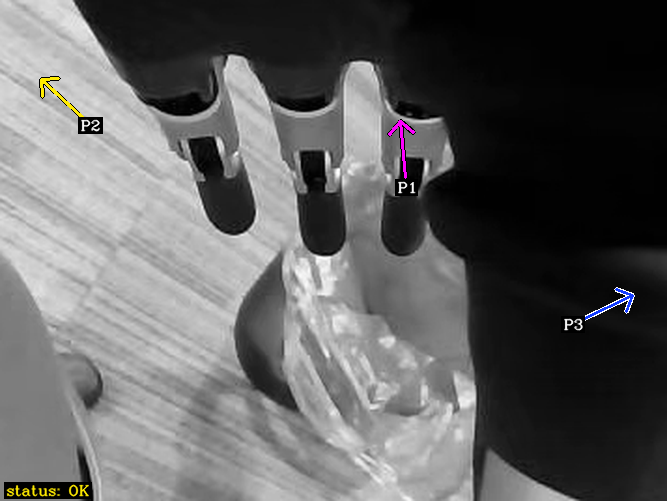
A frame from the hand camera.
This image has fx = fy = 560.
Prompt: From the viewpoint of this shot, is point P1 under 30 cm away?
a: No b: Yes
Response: b

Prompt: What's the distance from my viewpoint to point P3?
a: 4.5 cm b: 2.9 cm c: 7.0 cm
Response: a

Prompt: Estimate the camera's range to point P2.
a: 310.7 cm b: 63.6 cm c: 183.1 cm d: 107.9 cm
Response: b

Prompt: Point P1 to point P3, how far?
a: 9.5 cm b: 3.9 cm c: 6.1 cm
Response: a

